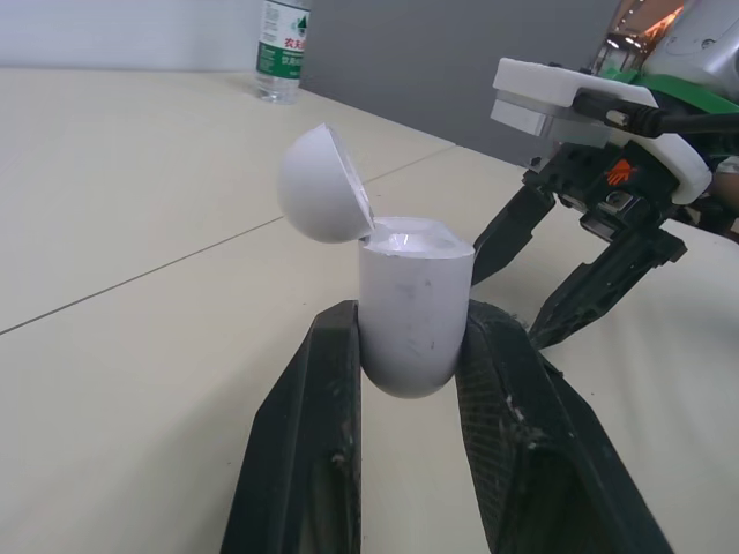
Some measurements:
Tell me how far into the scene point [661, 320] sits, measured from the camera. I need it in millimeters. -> 322 mm
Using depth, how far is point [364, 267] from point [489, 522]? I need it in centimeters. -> 4.5 cm
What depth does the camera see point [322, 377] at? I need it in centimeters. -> 6.8 cm
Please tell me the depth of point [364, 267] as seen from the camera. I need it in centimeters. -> 8.1 cm
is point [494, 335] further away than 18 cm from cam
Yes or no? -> no
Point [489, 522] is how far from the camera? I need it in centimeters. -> 7.0 cm
